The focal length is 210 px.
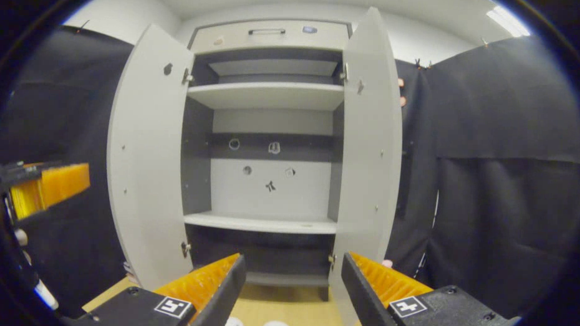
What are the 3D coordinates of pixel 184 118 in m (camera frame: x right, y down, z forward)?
(-0.320, -0.163, 0.537)

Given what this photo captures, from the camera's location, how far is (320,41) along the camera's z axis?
0.512 m

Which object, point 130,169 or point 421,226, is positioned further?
point 421,226

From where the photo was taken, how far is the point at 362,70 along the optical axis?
0.383 metres

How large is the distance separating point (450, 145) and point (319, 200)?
34.23 inches

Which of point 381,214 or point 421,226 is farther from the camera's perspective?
point 421,226

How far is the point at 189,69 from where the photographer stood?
1.635ft

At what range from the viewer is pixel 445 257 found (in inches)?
30.89

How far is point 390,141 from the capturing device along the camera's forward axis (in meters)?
0.275

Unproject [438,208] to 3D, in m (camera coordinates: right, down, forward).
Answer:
(0.930, 0.298, 0.959)

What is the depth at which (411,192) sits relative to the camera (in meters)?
1.025

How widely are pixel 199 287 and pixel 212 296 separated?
0.012 m

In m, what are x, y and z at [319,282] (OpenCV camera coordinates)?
(0.090, 0.409, 0.497)

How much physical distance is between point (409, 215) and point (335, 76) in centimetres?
97.8

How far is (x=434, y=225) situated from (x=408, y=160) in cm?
52.0

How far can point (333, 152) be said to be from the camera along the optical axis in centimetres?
76.1

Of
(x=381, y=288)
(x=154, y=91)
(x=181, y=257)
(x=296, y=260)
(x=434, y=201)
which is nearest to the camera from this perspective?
(x=381, y=288)

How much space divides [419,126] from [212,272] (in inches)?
51.39

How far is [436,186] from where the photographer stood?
99.6 centimetres

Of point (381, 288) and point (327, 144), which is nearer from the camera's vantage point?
point (381, 288)

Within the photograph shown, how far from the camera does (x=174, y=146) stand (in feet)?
1.601

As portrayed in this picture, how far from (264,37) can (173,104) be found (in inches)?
14.28

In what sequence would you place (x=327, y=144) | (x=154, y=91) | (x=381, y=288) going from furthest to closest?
(x=327, y=144) → (x=154, y=91) → (x=381, y=288)
